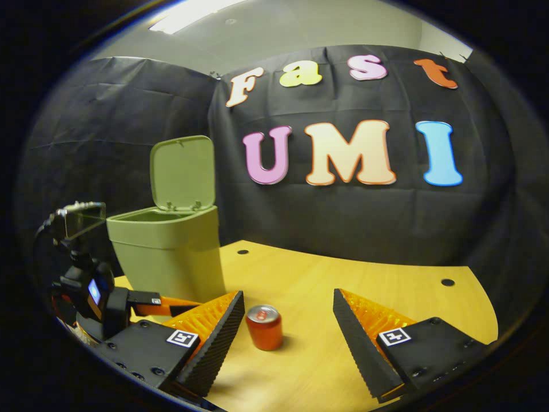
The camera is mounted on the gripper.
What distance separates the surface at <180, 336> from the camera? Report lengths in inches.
2.3in.
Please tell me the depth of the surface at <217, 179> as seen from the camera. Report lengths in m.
1.085m.
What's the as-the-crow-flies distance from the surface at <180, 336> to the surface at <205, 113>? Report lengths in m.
1.347m.
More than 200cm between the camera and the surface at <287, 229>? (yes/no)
No.
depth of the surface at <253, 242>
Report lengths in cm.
97.0cm.
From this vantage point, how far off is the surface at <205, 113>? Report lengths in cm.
106.6cm.
